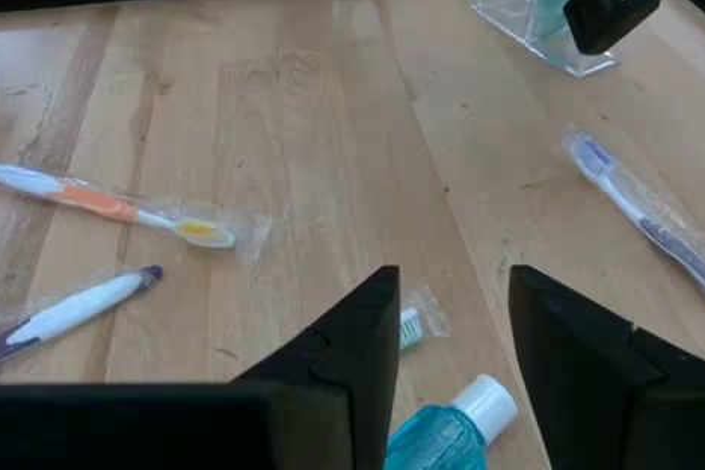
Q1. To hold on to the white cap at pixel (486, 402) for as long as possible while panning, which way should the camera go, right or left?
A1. right

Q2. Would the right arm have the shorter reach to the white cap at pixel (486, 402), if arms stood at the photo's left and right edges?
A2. yes

